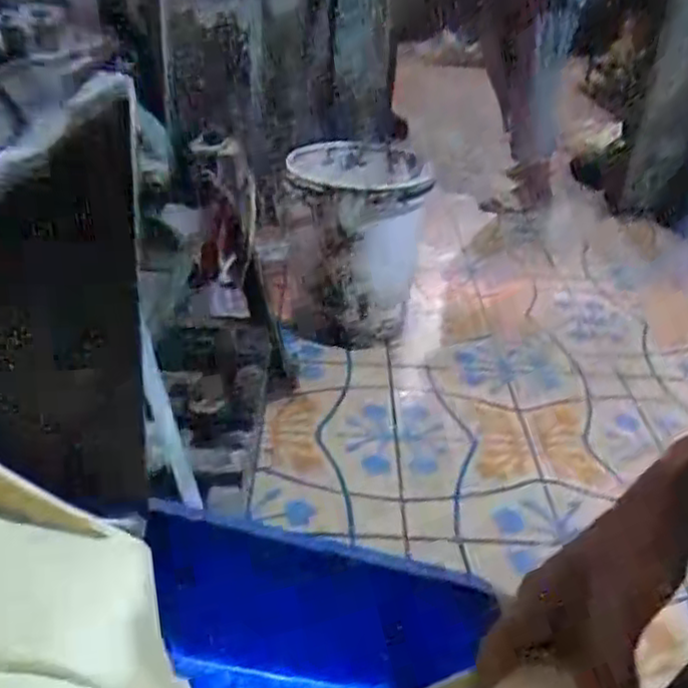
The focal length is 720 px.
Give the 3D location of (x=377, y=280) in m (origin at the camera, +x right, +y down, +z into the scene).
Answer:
(0.071, -0.135, 1.531)

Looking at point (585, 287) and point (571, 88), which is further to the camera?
point (571, 88)

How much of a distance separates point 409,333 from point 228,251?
0.617 m

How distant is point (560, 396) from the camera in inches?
55.93

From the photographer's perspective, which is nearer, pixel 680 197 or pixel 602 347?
pixel 602 347

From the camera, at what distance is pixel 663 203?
2.067 m

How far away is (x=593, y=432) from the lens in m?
1.373

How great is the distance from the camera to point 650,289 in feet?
6.221

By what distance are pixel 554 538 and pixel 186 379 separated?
0.637 meters

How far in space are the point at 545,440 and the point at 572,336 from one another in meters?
0.457

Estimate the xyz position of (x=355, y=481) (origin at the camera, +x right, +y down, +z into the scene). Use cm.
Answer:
(1.9, 22.8, 119.7)

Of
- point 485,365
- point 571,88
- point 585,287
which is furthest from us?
point 571,88

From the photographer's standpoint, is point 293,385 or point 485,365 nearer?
point 293,385

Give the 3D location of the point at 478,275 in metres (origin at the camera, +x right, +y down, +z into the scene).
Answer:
(0.359, -0.183, 1.925)

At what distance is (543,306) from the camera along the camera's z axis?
6.343ft

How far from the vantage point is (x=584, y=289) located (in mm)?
1943

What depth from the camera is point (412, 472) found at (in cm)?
123.9

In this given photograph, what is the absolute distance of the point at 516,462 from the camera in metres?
1.305

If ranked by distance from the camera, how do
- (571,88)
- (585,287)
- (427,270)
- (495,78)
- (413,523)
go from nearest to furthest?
(413,523) < (427,270) < (585,287) < (495,78) < (571,88)

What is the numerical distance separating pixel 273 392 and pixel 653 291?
1.090m

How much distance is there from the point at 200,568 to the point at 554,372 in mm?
1014

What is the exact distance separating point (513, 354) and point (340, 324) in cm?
46.2

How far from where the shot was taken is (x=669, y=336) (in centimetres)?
171.3
